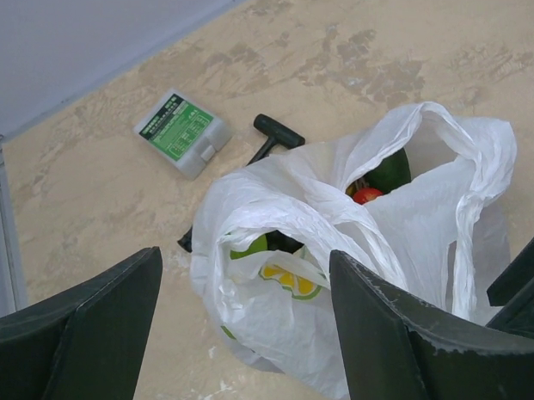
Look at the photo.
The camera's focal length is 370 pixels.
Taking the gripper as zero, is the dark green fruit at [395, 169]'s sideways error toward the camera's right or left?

right

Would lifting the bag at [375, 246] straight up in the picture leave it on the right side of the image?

yes

